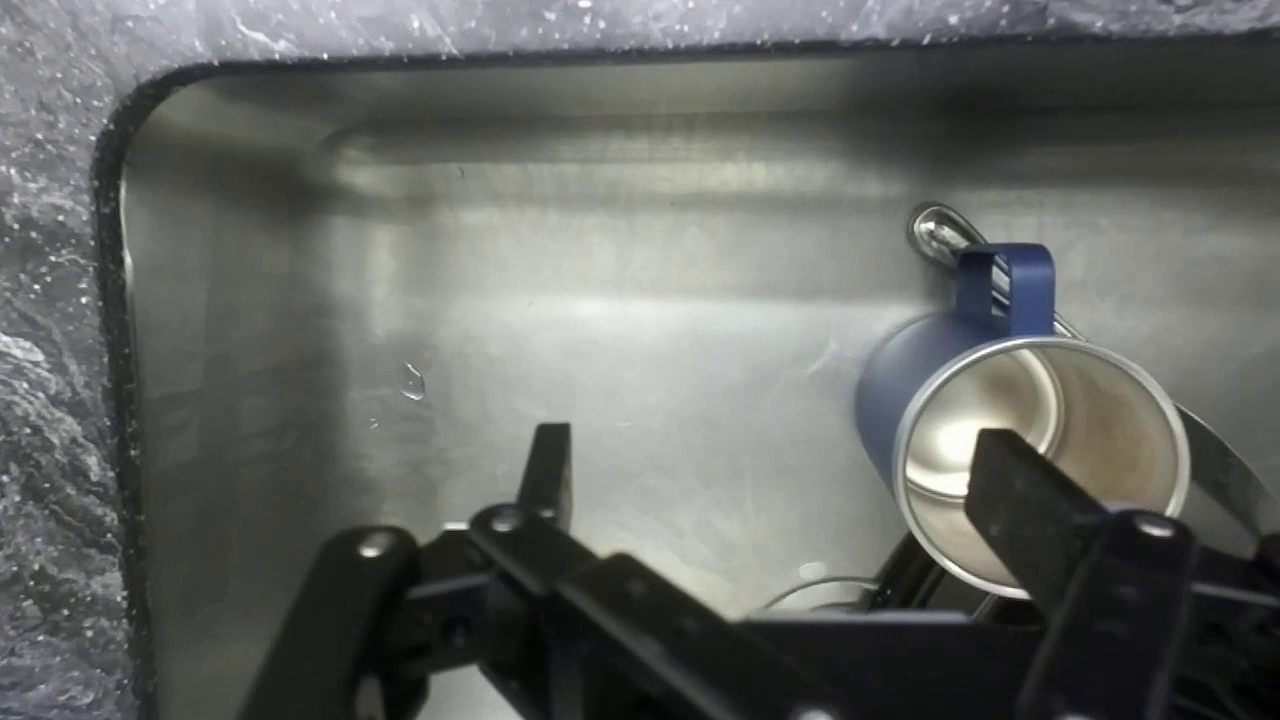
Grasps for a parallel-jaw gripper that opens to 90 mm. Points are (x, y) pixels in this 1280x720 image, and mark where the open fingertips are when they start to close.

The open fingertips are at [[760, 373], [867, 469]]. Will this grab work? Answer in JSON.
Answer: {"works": false, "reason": "finger_hits_object"}

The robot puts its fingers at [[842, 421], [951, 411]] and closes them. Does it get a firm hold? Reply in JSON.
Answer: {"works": true}

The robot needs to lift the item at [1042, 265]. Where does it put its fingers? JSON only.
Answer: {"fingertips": [[943, 275], [951, 440]]}

